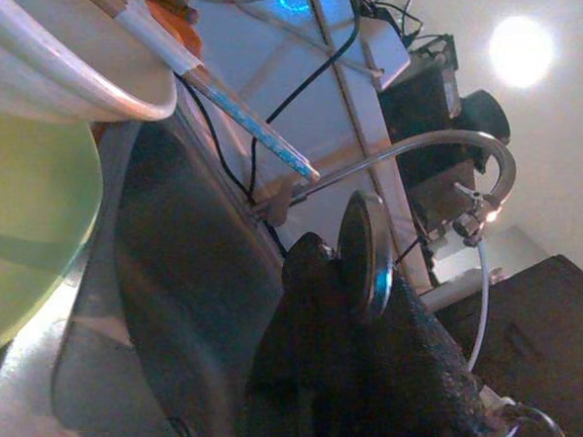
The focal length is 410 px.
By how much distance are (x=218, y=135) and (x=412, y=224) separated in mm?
352

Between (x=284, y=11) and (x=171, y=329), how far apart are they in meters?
0.44

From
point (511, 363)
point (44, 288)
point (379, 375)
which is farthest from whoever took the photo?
point (511, 363)

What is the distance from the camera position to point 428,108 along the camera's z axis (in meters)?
0.66

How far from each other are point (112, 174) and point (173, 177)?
0.720 ft

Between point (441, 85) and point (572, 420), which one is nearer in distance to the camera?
point (572, 420)

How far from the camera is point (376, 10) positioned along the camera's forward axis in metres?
0.50

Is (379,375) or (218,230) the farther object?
(218,230)

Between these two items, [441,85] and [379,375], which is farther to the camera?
[441,85]

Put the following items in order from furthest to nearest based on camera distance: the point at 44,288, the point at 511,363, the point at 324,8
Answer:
the point at 511,363 > the point at 324,8 > the point at 44,288

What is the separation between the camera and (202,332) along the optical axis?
1.919 feet

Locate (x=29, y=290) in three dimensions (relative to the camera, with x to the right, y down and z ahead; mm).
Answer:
(-83, 23, 126)

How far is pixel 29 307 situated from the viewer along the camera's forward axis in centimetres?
12.4

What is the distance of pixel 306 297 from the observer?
0.07 metres

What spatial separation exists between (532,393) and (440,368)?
0.60 metres

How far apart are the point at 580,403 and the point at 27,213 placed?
643mm

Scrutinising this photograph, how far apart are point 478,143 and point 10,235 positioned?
19.61 inches

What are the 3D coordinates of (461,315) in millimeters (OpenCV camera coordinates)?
(279, 161, 639)

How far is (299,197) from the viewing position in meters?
0.57

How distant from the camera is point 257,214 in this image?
56.5 cm

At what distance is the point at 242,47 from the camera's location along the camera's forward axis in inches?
19.01

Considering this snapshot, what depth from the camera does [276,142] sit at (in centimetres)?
17.6

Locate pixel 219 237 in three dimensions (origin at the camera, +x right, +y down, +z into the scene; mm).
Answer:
(-96, 26, 528)
